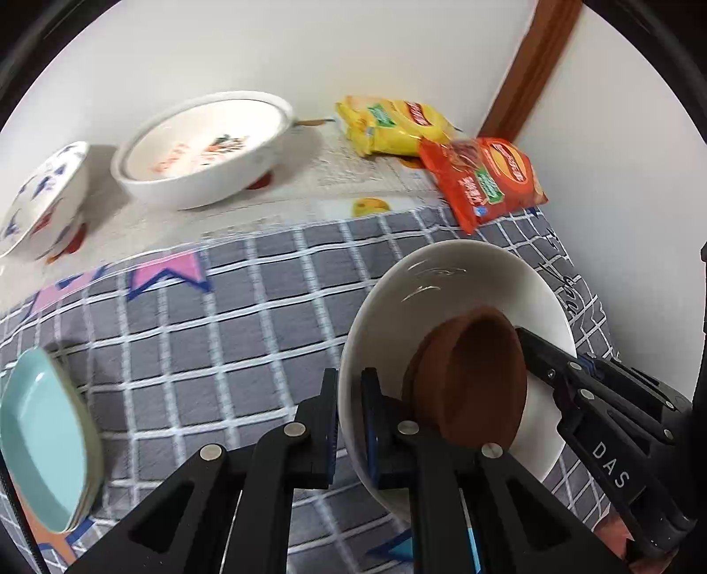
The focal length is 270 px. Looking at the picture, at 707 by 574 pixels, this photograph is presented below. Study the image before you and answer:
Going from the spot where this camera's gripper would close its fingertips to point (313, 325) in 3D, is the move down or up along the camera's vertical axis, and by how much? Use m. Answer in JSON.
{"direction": "up", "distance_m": 0.021}

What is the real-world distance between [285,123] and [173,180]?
0.392ft

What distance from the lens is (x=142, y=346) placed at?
6.54 inches

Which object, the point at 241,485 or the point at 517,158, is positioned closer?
the point at 241,485

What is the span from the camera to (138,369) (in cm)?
15.9

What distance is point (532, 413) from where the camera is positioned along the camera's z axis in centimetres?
11.6

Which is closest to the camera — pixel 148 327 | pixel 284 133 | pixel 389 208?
pixel 148 327

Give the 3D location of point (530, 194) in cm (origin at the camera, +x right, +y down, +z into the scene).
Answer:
(23.4, -14.5, 27.0)

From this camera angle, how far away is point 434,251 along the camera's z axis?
0.354 ft

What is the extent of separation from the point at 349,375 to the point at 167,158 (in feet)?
1.084

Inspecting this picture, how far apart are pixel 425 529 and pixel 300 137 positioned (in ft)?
1.266

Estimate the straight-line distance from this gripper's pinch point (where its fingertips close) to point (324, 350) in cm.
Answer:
6.5

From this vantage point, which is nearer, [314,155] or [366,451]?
[366,451]

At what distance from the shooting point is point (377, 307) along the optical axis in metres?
0.101

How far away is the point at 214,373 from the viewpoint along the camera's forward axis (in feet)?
0.563

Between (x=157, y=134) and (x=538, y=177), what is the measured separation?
644 millimetres

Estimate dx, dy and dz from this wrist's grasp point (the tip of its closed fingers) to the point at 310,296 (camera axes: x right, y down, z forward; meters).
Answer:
(-0.029, -0.043, 0.077)

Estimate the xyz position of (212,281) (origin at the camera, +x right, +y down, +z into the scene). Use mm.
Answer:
(-108, -21, 197)

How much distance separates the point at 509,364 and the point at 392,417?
7.4 cm

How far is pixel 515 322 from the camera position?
0.132 meters

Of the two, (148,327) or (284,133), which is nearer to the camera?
(148,327)

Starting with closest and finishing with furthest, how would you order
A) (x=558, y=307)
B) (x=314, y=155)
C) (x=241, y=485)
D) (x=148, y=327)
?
1. (x=241, y=485)
2. (x=558, y=307)
3. (x=148, y=327)
4. (x=314, y=155)

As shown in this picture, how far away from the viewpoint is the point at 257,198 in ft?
0.802

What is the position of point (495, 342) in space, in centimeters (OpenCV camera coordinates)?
(7.1, 1.7, 11.7)

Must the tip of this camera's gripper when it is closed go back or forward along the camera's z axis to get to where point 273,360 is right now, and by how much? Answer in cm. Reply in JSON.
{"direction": "forward", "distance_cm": 5.3}

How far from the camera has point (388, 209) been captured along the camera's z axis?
10.03 inches

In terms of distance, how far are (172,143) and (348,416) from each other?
0.353 meters
